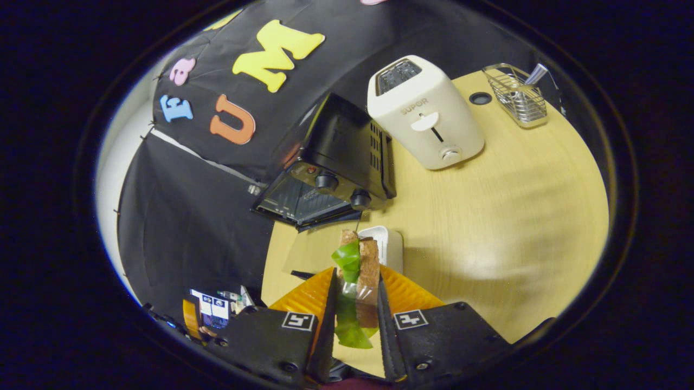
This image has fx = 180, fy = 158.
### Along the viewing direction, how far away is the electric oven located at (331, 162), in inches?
Approximately 9.2 inches

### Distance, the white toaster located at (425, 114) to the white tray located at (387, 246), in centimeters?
Approximately 19.7 centimeters

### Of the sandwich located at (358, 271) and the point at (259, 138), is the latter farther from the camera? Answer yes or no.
Yes

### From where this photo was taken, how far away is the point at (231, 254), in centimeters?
Approximately 108.5 centimeters

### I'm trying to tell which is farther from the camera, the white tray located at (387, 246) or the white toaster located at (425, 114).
The white tray

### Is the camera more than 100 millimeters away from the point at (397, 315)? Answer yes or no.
No

